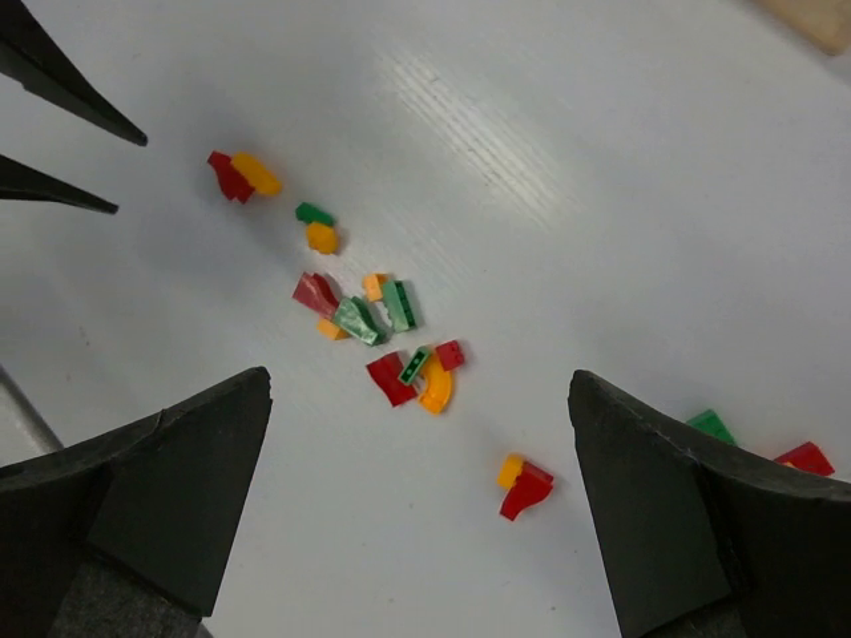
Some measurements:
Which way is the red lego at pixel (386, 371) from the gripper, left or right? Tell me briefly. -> The lateral correction needed for the red lego at pixel (386, 371) is to the left.
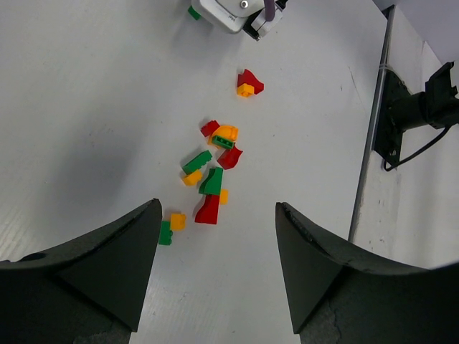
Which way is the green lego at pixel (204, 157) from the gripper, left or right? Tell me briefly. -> The lateral correction needed for the green lego at pixel (204, 157) is to the left.
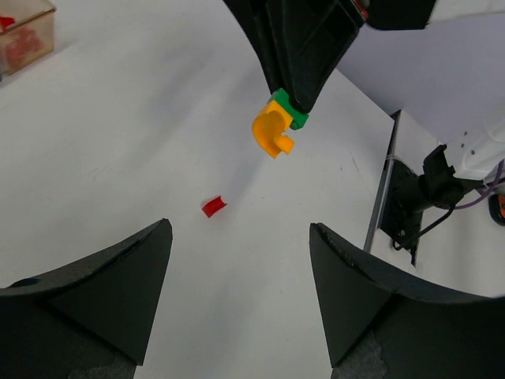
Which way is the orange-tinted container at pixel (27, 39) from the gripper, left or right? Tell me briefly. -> The lateral correction needed for the orange-tinted container at pixel (27, 39) is to the left.
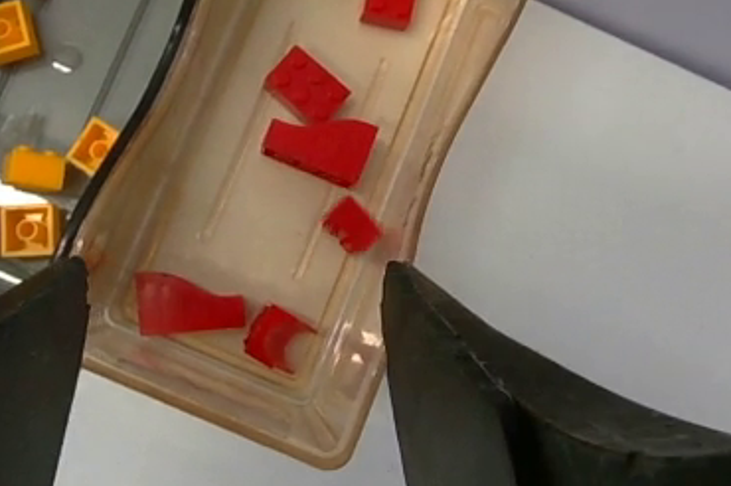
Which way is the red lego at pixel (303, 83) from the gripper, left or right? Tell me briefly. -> The lateral correction needed for the red lego at pixel (303, 83) is to the right.
